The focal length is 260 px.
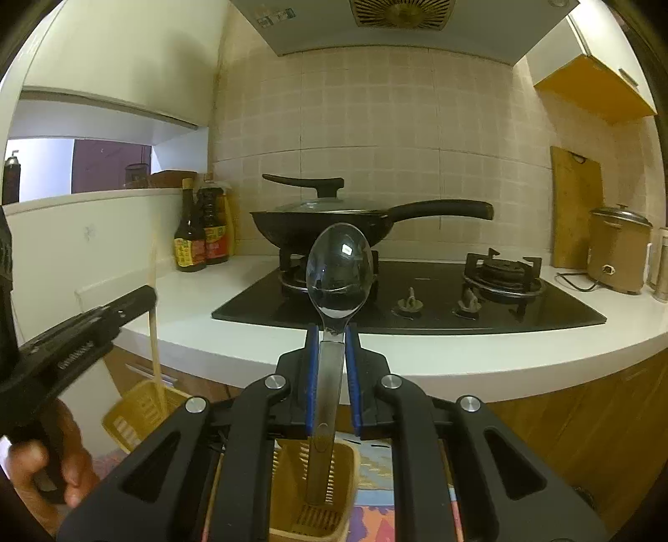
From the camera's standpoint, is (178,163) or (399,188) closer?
(399,188)

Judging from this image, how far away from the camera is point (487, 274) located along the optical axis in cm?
50.2

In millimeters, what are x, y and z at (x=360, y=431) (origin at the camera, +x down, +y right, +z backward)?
(48, 8, -65)

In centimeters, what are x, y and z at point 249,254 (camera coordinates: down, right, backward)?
(-6.1, -29.9, -89.2)

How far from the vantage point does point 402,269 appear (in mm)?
641

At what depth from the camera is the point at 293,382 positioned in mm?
79

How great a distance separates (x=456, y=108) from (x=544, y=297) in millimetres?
642

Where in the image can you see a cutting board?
[576,209]

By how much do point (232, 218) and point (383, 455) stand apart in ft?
2.81

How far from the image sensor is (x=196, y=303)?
0.44 meters

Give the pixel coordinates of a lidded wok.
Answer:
[332, 218]

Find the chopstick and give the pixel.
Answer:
(153, 317)

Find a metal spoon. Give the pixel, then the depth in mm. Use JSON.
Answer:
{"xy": [338, 271], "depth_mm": 127}

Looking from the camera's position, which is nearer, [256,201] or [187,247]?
[187,247]

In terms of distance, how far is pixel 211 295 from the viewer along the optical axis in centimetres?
48.7

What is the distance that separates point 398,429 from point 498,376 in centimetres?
25.2

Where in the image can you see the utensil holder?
[317, 513]

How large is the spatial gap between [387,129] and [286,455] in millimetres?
837

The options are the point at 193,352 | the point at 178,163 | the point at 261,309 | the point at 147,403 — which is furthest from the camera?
the point at 178,163

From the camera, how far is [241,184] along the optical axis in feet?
2.74

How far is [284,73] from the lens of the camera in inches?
27.68

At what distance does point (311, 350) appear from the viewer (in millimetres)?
93

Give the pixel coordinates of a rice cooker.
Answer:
(618, 250)
